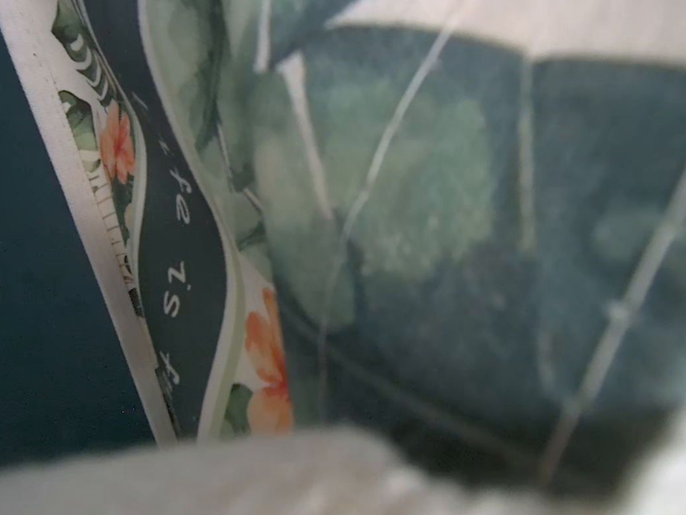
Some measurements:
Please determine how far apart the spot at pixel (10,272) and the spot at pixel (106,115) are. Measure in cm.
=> 22.2
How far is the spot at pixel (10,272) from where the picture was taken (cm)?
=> 32.1
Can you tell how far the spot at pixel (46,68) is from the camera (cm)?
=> 17.3
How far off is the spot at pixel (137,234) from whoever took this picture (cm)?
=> 17.1
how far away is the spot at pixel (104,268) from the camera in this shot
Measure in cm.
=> 18.8
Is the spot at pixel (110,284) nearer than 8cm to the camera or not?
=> nope
